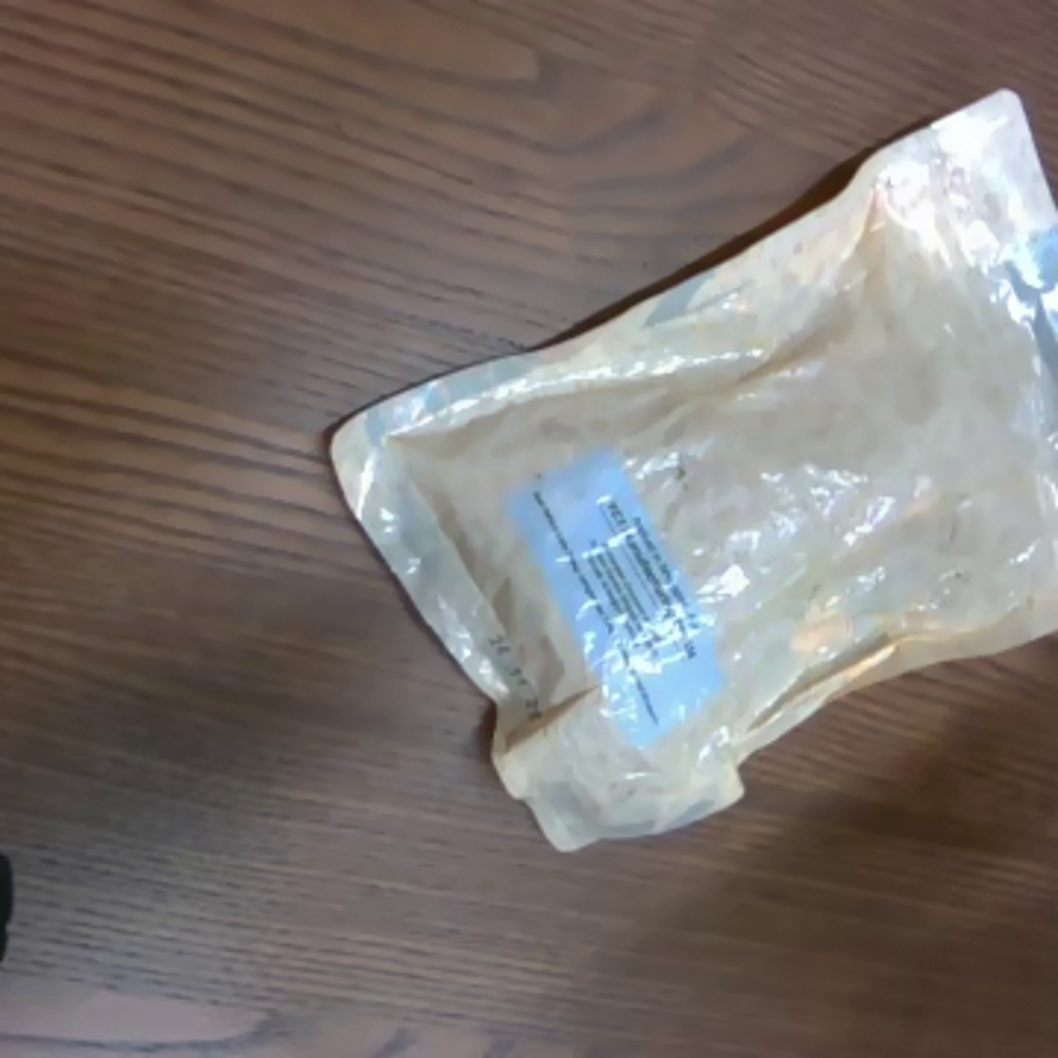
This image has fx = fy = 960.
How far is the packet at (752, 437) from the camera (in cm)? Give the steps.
Physical size ≈ 13.2 cm
Endpoints: (676, 286), (874, 680)
Size in the image = √((874 - 676)² + (680 - 286)²) = 441 px
Distance from the camera = focal length · physical size / size in the image = 960 · 13.2 / 441 = 28.7 cm
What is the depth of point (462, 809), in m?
0.280
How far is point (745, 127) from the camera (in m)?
0.287
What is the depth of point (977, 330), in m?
0.282
